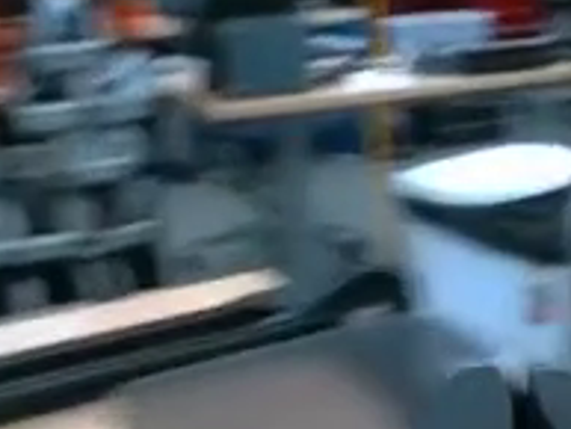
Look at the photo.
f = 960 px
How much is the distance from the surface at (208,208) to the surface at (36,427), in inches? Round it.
91 inches
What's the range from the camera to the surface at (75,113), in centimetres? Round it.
226 centimetres
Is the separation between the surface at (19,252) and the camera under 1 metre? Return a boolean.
False
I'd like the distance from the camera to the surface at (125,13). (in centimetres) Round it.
228 centimetres
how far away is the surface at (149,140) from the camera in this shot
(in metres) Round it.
2.43 metres
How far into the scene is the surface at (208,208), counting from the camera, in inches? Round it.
116 inches
